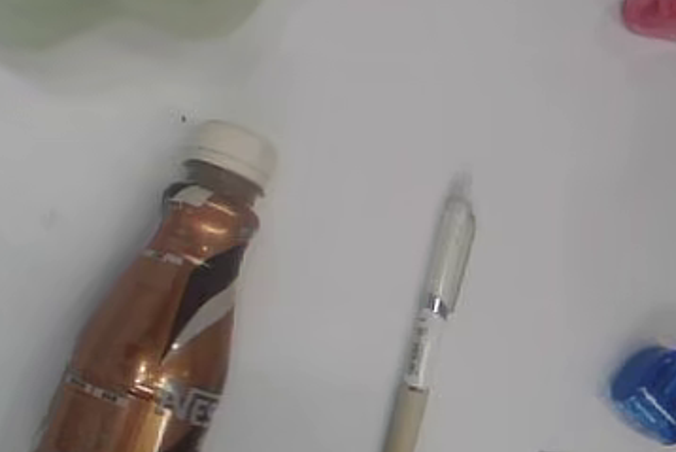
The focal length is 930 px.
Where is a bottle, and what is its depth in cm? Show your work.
Position in the image: (142, 386)
Edge pixels: (93, 316), (226, 369)
Apparent size = sqrt((226 - 93)^2 + (369 - 316)^2) = 143 px
Actual size: about 5.2 cm
Depth = focal length * actual size / apparent size = 930 * 5.2 / 143 = 33.8 cm
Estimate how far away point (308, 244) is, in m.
0.39
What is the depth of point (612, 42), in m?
0.42
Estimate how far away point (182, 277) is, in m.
0.33
